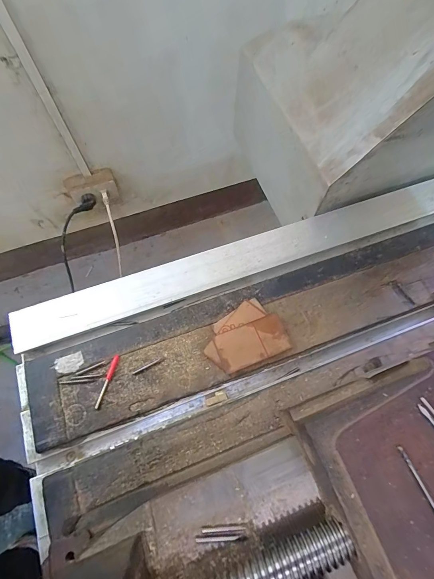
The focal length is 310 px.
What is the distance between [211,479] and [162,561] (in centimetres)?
5.2

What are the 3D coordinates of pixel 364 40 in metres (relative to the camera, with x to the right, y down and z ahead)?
(0.150, -0.252, 0.314)

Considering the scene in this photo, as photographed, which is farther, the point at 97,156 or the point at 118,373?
the point at 97,156

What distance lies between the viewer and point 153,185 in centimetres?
100.1

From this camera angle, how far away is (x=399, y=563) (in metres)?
0.158

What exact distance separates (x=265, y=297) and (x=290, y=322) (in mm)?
36

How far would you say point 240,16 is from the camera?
694mm

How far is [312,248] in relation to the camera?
351mm

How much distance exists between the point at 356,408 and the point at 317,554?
8.2cm

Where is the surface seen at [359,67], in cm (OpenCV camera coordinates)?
(14.6, -22.7, 31.8)

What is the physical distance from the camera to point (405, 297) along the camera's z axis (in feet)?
1.073

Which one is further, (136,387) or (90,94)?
(90,94)

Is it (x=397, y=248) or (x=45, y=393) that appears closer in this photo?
(x=45, y=393)

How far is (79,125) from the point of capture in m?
0.730

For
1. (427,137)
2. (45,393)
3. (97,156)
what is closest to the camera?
(45,393)

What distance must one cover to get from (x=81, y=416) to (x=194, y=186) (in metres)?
0.915

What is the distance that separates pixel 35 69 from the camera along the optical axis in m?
0.592

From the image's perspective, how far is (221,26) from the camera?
694mm

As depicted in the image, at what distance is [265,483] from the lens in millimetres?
205

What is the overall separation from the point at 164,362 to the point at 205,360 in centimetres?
3.9

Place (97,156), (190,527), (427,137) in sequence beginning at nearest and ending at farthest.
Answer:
(190,527)
(427,137)
(97,156)

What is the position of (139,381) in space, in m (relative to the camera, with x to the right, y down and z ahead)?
(-0.072, 0.085, 0.287)

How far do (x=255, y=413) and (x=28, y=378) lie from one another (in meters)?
0.209
